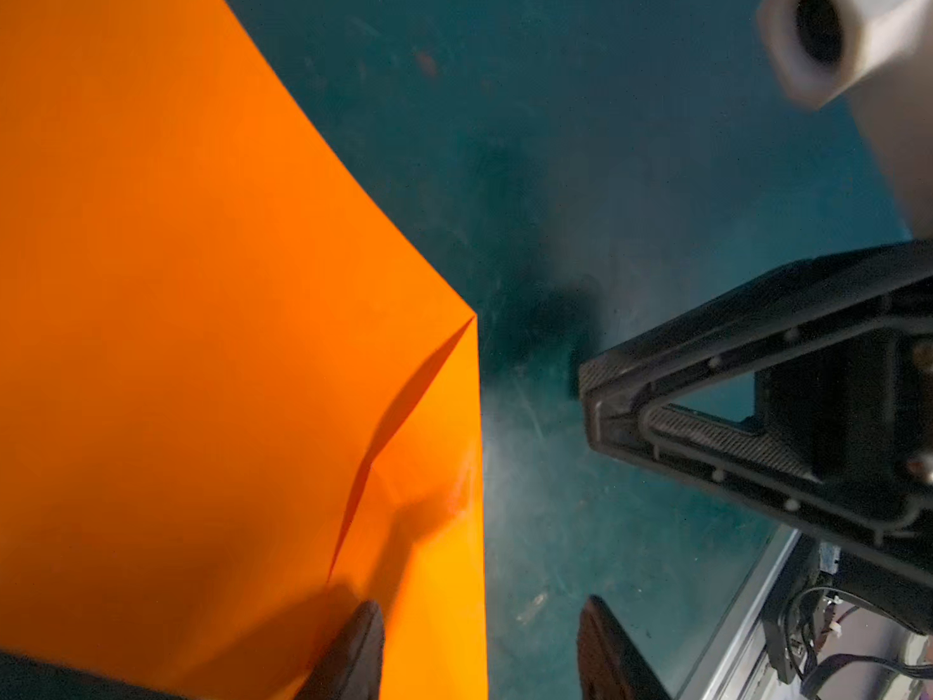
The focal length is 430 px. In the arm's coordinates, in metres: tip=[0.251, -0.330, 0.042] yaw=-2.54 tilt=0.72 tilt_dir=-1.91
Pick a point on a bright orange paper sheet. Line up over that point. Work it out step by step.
Bright orange paper sheet: pixel (180, 460)
Spot straight below the gripper: (412, 549)
Gap right in the picture: about -0.052 m
Gap up in the picture: about 0.032 m
Picture right, in the arm's axes = (cos(yaw), sin(yaw)) = (cos(-2.54), sin(-2.54)) = (-0.824, -0.566)
Picture up, in the arm's axes = (-sin(yaw), cos(yaw)) = (0.566, -0.824)
Move = gap right * picture right + gap up * picture up = -0.052 * (-0.824, -0.566) + 0.032 * (0.566, -0.824) = (0.061, 0.003) m
Goal = tip + move = (0.251, -0.330) + (0.061, 0.003) = (0.312, -0.327) m
Length of the move = sqrt(0.061^2 + 0.003^2) = 0.061 m
Lined up before the move (within 0.02 m)? 0.061 >= 0.02, so no
